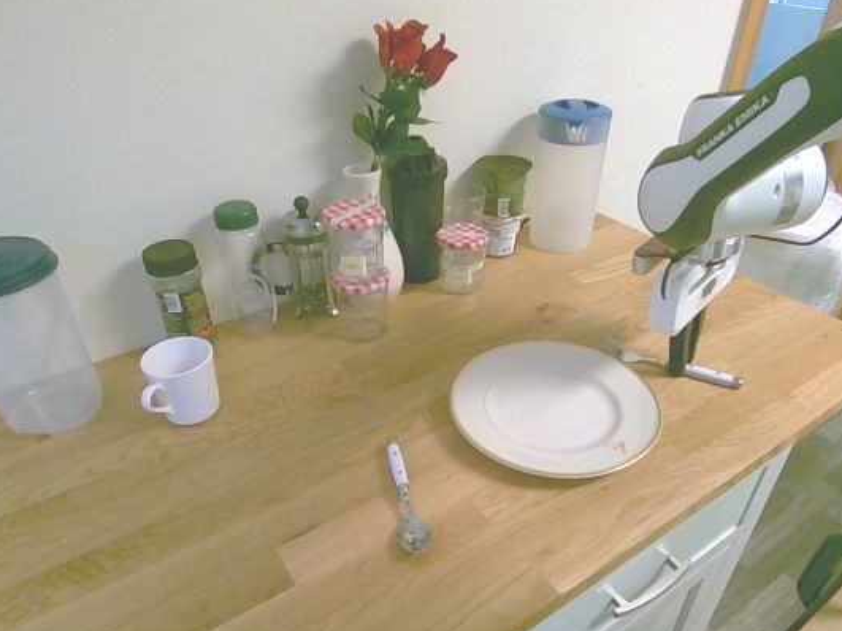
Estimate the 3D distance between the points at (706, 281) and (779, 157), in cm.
28.0
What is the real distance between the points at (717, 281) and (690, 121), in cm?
21.5
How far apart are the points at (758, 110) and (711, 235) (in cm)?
13.7
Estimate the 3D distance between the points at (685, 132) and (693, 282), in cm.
17.0
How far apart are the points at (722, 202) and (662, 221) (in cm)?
5.8
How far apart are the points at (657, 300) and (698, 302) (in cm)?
7.5
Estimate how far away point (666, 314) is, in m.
0.727
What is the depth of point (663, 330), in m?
0.739
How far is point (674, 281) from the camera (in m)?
0.712
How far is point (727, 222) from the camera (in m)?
0.600
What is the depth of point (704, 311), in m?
0.821
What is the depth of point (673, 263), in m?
0.706
